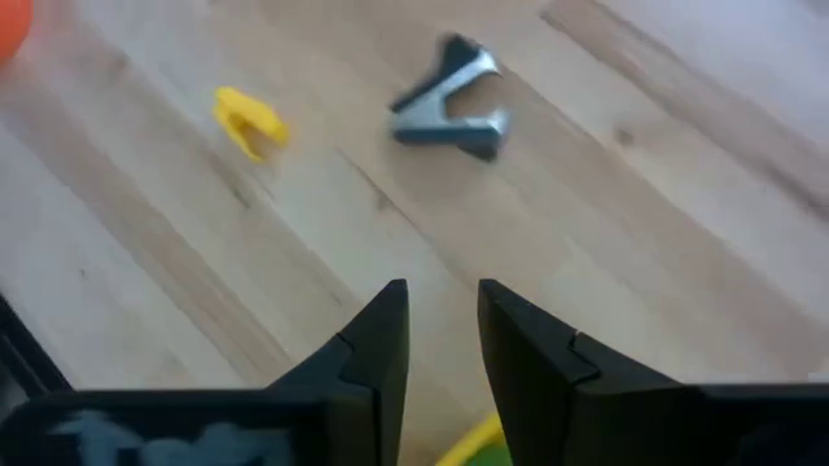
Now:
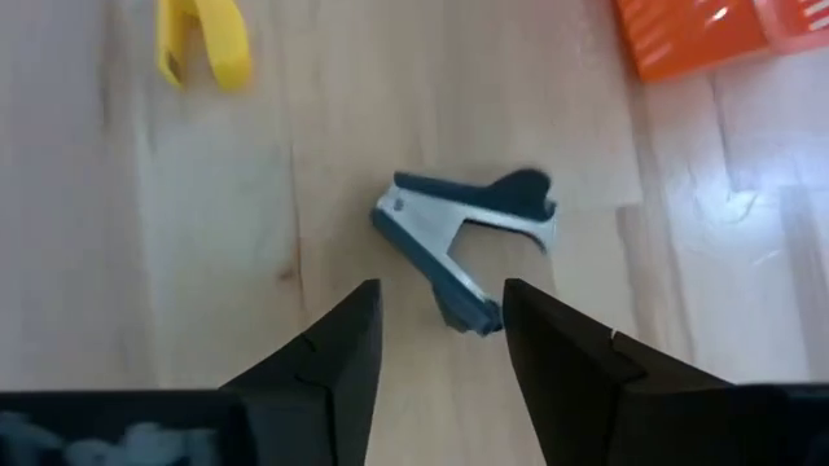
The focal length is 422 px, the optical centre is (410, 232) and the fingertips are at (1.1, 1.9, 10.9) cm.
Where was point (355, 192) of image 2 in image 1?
[380, 135]
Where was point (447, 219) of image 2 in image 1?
[433, 104]
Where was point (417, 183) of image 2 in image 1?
[403, 100]
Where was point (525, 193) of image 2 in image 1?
[457, 52]
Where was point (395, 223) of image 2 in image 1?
[409, 130]
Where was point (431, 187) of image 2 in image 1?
[412, 95]
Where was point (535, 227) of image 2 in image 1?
[479, 65]
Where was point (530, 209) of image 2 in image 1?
[465, 56]
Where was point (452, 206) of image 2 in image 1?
[431, 93]
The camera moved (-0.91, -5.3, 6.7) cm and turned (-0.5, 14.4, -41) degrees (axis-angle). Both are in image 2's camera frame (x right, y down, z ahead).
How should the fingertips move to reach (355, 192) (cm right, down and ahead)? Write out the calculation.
In image 1: (380, 135)
Lens distortion: small
Without the rotation = (380, 135) rotated by (0.5, -14.4, 41) degrees = (355, 96)
Disparity in y = 96 − 192 = -96 px
Pixels from centre = 96 − 232 = -136 px
Depth = (focal length × move down − pixels from centre × move ahead) ÷ disparity = (422 × (-5.3) − (-136) × 6.7) ÷ (-96) = (-2236.6 − (-911.2)) ÷ (-96) = -1325.4 ÷ (-96) = 13.8 cm
Right of the camera = (x − centre x) × depth ÷ focal length = (355 − 410) × 13.8 ÷ 422 = -1.8 cm
Down from the camera = (y − centre y) × depth ÷ focal length = (192 − 232) × 13.8 ÷ 422 = -1.3 cm
Offset = (right, down, depth) − fingertips = (-1.8, -1.3, 13.8) − (1.1, 1.9, 10.9) = (-2.9, -3.2, 2.9) cm
Is that point where the fingertips would close? no
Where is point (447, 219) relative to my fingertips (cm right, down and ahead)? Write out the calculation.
In image 1: (433, 104)
Lens distortion: small
Without the rotation = (433, 104) rotated by (0.5, -14.4, 41) degrees = (415, 111)
Disparity in y = 111 − 219 = -108 px
Pixels from centre = 111 − 232 = -121 px
Depth = (focal length × move down − pixels from centre × move ahead) ÷ disparity = (422 × (-5.3) − (-121) × 6.7) ÷ (-108) = (-2236.6 − (-810.7)) ÷ (-108) = -1425.9 ÷ (-108) = 13.2 cm
Right of the camera = (x − centre x) × depth ÷ focal length = (447 − 410) × 13.2 ÷ 422 = 1.2 cm
Down from the camera = (y − centre y) × depth ÷ focal length = (219 − 232) × 13.2 ÷ 422 = -0.4 cm
Offset = (right, down, depth) − fingertips = (1.2, -0.4, 13.2) − (1.1, 1.9, 10.9) = (0.1, -2.3, 2.3) cm
Is that point where the fingertips would close? no
